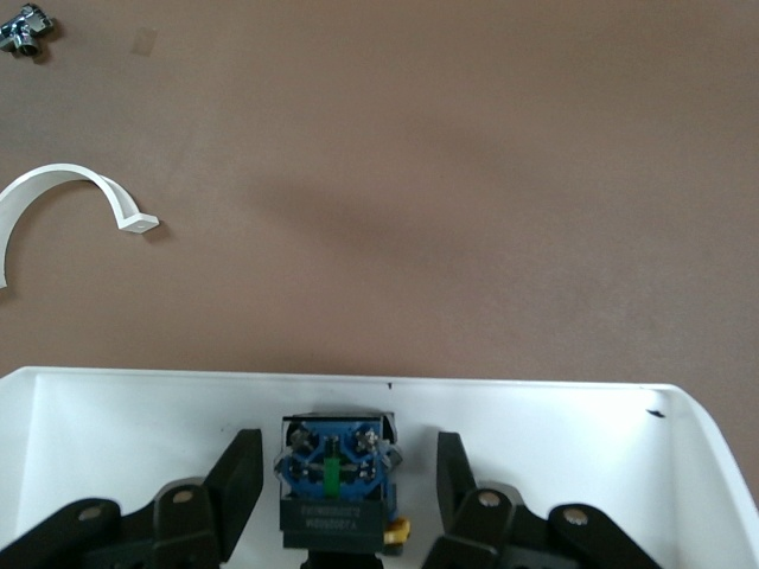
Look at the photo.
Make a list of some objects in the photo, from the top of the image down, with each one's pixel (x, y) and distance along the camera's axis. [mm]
1. white curved plastic part: [17, 197]; 447 mm
2. white plastic bin: [651, 458]; 155 mm

